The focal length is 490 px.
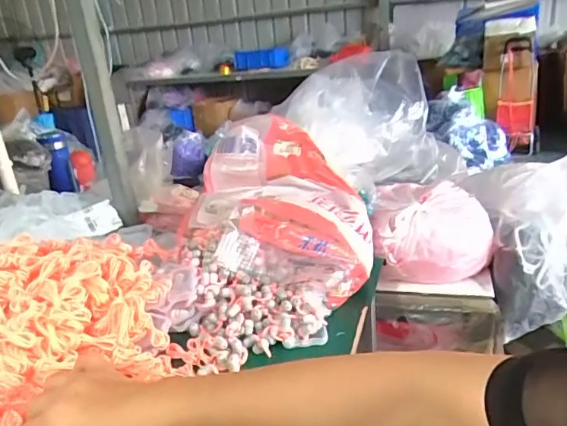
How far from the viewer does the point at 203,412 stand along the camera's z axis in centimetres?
36.5

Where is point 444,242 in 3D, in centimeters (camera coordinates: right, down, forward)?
(26.4, 4.8, 80.7)

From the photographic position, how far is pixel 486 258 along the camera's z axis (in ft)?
2.710

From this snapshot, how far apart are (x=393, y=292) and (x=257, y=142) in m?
0.342

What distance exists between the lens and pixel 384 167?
3.665 ft

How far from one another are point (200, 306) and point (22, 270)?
0.695ft

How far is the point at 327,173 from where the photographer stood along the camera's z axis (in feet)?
2.549

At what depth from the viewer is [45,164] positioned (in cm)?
115.6

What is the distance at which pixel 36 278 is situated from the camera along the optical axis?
1.882 feet

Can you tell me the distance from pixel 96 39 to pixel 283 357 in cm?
59.8

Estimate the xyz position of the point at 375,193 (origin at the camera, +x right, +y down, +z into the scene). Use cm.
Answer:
(17.4, -3.6, 92.5)

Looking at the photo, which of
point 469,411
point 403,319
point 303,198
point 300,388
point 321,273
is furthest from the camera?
point 403,319

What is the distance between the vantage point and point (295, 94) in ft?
3.421

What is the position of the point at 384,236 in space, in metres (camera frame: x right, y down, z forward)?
(0.169, 0.040, 0.827)

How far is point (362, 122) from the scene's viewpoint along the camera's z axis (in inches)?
42.57

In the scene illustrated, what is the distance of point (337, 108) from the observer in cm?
111.2

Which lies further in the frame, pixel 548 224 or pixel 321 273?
pixel 548 224

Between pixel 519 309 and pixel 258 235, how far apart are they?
0.436 m

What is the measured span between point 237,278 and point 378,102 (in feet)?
1.996

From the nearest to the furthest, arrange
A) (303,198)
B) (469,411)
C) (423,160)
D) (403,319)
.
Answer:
1. (469,411)
2. (303,198)
3. (403,319)
4. (423,160)

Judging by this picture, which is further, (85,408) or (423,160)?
(423,160)

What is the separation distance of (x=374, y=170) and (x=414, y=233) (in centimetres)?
33.9

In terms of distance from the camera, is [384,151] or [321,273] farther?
[384,151]
